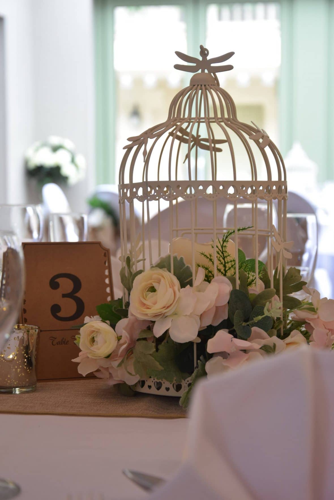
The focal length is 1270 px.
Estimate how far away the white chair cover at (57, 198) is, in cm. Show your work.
Edge pixels: (54, 183), (54, 213)
True size ≈ 8.6 cm
Size in pixels = 213 - 183 = 30 px
Distance = focal length · true size / size in pixels = 1270 · 8.6 / 30 = 364.1 cm
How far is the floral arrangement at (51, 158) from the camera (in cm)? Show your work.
Edge pixels: (24, 161), (85, 161)
True size ≈ 35.2 cm
Size in pixels = 85 - 24 = 61 px
Distance = focal length · true size / size in pixels = 1270 · 35.2 / 61 = 732.9 cm
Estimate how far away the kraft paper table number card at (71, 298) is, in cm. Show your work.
Edge pixels: (66, 242), (66, 379)
True size ≈ 15.8 cm
Size in pixels = 379 - 242 = 137 px
Distance = focal length · true size / size in pixels = 1270 · 15.8 / 137 = 146.5 cm
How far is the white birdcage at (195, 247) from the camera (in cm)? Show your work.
Edge pixels: (200, 47), (189, 397)
True size ≈ 39.0 cm
Size in pixels = √((200 - 189)² + (397 - 47)²) = 350 px
Distance = focal length · true size / size in pixels = 1270 · 39.0 / 350 = 141.5 cm
